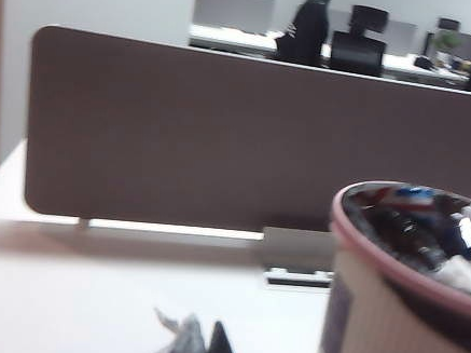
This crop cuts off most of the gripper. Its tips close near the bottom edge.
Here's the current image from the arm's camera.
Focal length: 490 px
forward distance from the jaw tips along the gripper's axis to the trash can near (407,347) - 234 millimetres
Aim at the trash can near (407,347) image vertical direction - Down
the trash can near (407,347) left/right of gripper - Right
